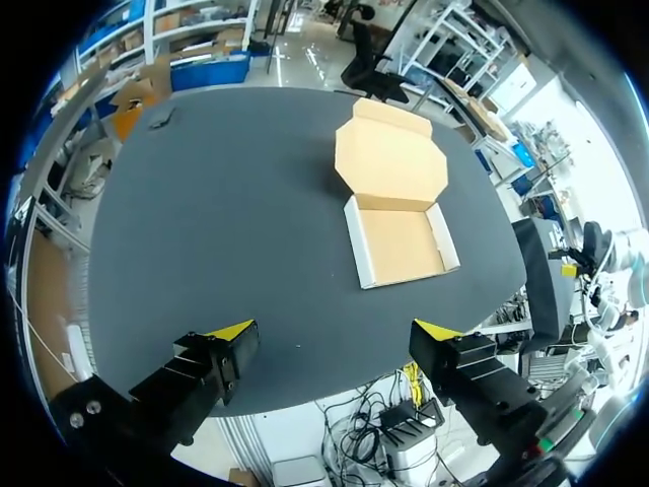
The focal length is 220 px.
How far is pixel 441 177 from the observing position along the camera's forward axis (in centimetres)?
39.7

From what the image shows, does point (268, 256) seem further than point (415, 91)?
No

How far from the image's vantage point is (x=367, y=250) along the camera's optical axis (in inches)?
12.19

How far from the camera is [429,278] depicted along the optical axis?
1.243 feet

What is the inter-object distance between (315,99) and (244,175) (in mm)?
330

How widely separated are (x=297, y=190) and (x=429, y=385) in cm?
132.9

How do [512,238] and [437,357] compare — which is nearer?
[437,357]

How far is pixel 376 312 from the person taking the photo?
12.67 inches

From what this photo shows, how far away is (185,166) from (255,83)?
202.5cm

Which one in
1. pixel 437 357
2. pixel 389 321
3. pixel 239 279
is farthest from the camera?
pixel 389 321

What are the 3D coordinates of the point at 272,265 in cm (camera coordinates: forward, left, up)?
(29.7, 8.8, -2.1)

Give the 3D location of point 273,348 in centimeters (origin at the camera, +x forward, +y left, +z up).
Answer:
(25.8, 8.1, -13.1)

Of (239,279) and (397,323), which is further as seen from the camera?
(397,323)

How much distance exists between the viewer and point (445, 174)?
1.312ft

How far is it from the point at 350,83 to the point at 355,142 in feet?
5.157

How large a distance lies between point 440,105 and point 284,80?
264.4 cm

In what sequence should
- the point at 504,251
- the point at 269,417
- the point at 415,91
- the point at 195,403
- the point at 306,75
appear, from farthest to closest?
the point at 415,91 > the point at 306,75 > the point at 269,417 > the point at 504,251 > the point at 195,403

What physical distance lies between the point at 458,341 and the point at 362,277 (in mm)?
253

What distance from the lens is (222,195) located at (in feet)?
1.011

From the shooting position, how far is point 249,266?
287 mm

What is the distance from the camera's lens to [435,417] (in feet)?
3.046

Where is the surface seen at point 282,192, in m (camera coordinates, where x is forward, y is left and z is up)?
(0.343, 0.087, 0.099)

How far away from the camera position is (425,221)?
42.4cm
